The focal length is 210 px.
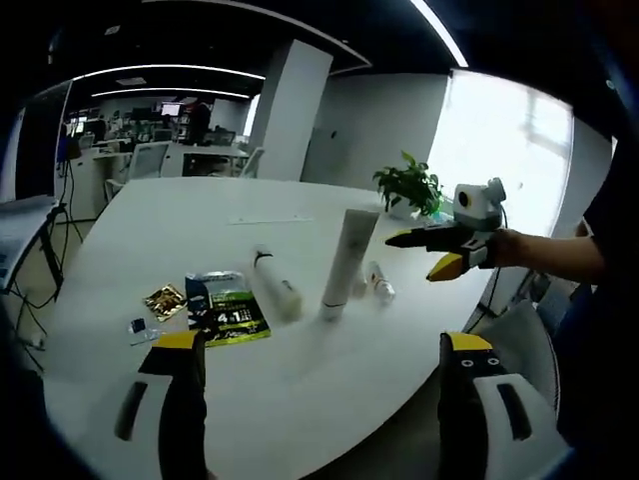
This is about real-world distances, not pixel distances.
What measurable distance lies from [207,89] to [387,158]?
5497 mm

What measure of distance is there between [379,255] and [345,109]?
3.558 m

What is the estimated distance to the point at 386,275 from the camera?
20.45 inches

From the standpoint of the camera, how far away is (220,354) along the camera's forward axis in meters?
0.221

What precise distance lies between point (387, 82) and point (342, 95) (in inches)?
39.39

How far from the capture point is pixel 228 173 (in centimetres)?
317.6

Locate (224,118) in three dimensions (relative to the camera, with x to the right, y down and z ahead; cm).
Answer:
(-293.6, -356.9, 497.4)

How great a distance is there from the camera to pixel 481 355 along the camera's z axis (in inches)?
2.62

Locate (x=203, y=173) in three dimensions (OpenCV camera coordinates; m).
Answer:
(-2.057, -1.131, 3.055)

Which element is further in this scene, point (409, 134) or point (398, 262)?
point (409, 134)

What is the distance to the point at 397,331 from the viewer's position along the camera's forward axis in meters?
0.342

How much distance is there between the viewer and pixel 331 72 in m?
3.382

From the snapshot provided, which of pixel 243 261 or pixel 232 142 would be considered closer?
pixel 243 261

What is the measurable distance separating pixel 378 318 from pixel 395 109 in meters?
3.150

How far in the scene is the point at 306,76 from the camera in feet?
7.995

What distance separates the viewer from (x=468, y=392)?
0.158ft

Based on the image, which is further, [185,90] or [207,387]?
[185,90]
